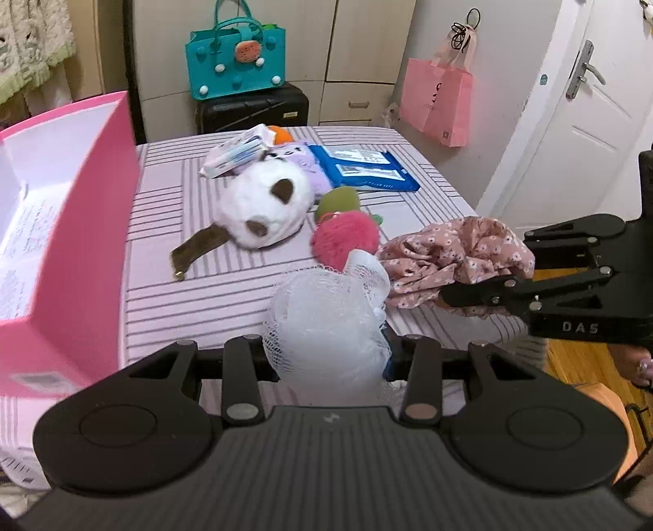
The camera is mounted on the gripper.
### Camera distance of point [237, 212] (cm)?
About 23.3 centimetres

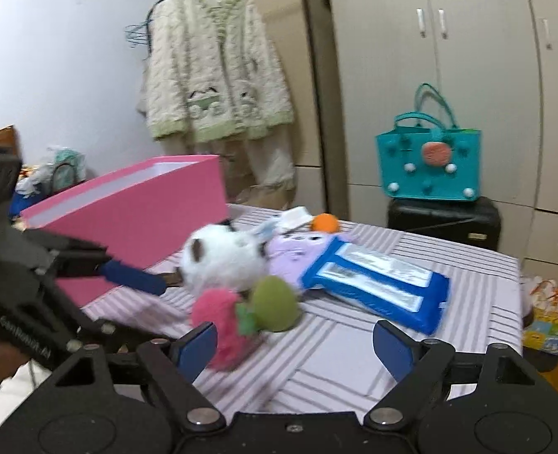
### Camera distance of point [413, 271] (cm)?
About 27.0 centimetres

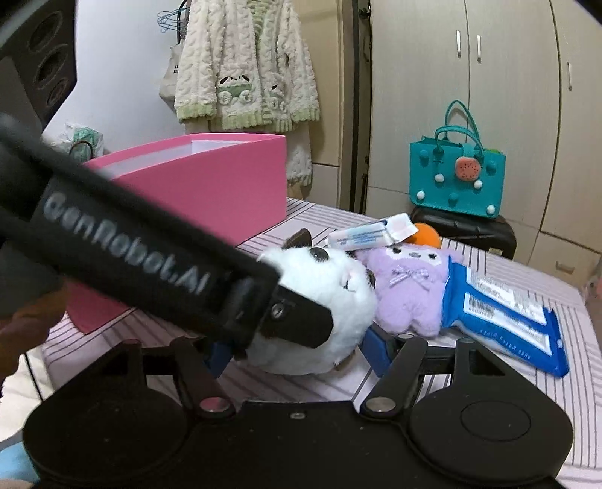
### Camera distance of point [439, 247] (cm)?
About 24.9 centimetres

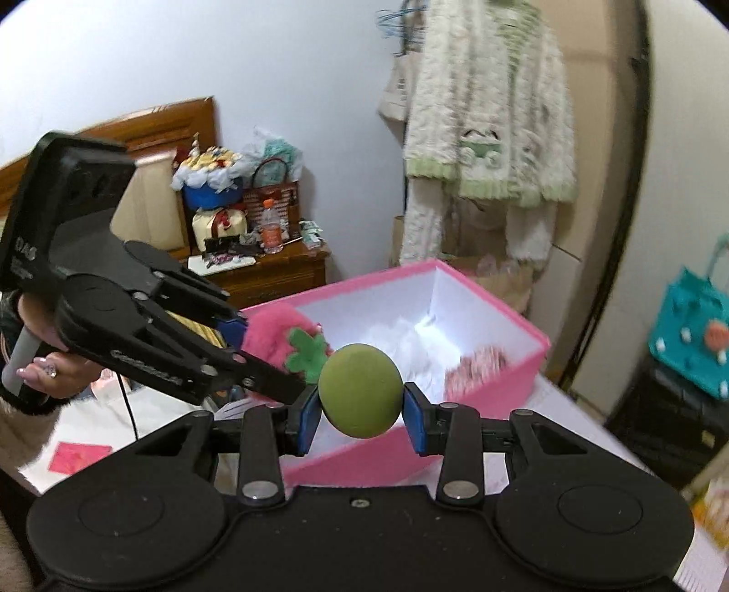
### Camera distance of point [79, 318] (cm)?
About 10.7 centimetres

